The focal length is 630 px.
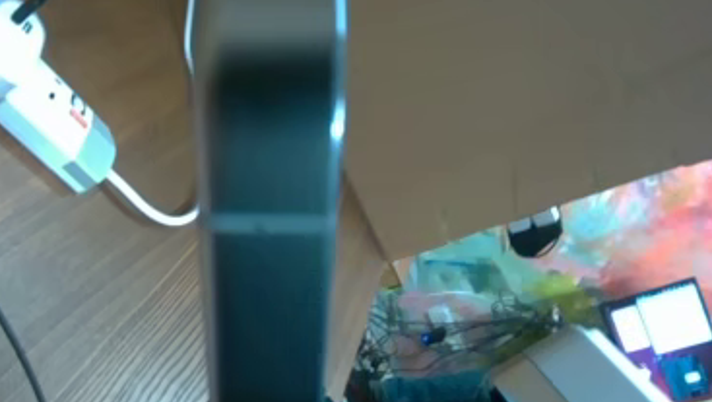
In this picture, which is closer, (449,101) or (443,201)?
(449,101)

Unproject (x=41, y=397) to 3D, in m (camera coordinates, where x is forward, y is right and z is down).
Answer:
(0.388, -0.206, 0.129)

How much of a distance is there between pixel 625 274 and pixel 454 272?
1.957 ft

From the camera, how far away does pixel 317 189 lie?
0.165 ft

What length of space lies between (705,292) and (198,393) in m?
2.307

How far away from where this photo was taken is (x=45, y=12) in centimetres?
50.4

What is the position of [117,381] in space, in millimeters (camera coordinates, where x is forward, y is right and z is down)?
(453, -180, 136)

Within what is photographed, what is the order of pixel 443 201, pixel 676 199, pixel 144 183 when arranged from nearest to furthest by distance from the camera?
pixel 144 183 → pixel 443 201 → pixel 676 199

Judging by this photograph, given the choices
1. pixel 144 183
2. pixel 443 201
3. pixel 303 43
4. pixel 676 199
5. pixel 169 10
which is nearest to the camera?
pixel 303 43

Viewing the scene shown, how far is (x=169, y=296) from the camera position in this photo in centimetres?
53.5

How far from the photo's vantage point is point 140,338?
0.487 metres

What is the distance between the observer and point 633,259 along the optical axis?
2373mm

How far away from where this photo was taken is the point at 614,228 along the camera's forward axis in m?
2.346

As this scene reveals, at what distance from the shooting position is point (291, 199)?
1.98 inches

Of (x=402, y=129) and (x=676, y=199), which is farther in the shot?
(x=676, y=199)

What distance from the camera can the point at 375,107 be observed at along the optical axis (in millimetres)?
919

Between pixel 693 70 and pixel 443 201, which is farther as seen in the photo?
pixel 443 201

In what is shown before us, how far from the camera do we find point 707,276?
2368 mm

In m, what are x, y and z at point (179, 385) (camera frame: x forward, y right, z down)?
(0.513, -0.149, 0.155)

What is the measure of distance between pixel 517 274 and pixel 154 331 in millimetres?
2082

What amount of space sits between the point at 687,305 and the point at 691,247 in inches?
7.97

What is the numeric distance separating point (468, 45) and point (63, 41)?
0.533 meters

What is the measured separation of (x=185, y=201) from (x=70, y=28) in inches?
7.40
